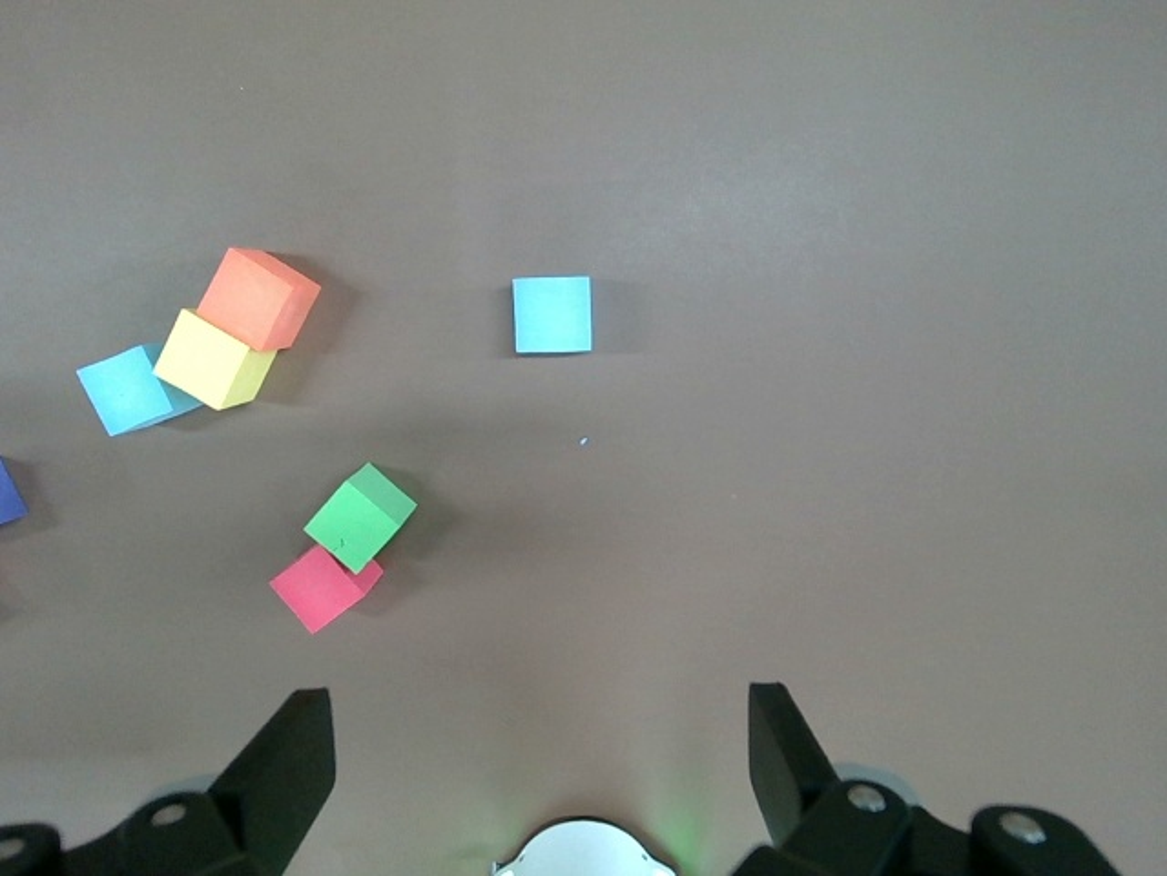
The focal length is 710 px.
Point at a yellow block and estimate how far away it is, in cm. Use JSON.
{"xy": [212, 365], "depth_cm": 56.8}
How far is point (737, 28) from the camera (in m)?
0.568
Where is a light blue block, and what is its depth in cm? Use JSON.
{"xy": [553, 305], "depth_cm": 55.7}
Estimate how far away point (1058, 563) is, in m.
0.654
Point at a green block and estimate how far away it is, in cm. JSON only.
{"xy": [367, 510], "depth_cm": 59.1}
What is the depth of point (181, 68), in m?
0.581
